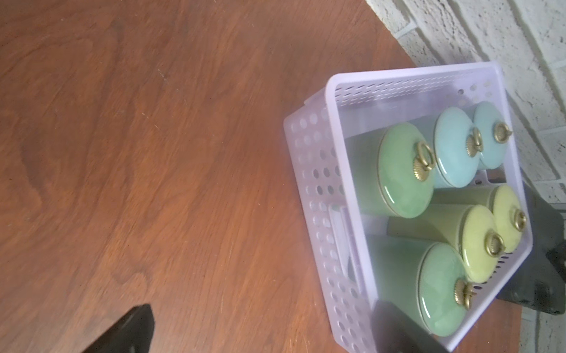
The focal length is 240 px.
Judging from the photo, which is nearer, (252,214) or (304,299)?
(252,214)

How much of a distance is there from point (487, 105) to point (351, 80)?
0.251 m

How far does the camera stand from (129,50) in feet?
0.597

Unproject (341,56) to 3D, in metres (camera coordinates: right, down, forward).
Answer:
(0.074, -0.146, 0.317)

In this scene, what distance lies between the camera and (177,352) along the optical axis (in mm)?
186

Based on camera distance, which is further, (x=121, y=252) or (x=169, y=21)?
(x=169, y=21)

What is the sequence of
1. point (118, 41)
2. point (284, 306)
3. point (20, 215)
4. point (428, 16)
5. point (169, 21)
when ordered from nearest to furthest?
point (20, 215), point (118, 41), point (169, 21), point (284, 306), point (428, 16)

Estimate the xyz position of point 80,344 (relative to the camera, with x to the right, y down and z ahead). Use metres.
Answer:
(-0.141, 0.109, 0.153)

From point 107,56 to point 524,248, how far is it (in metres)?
0.550

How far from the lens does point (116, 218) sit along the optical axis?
169 millimetres

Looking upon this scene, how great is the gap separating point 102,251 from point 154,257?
0.118 feet

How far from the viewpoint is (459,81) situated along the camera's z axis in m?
0.412

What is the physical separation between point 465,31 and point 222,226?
1.440ft

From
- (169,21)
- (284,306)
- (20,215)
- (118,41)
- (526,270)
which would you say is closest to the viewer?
(20,215)

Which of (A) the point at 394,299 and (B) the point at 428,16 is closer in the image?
(A) the point at 394,299

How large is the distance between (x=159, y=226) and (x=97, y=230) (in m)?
0.042

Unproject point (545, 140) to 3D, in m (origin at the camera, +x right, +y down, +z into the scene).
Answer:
(0.497, -0.065, 0.496)

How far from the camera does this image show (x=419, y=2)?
0.361m

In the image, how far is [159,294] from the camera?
7.15 inches

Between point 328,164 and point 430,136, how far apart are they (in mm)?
135

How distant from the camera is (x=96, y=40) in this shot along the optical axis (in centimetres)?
17.0

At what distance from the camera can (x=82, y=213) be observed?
15.8cm

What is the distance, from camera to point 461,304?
0.240 meters
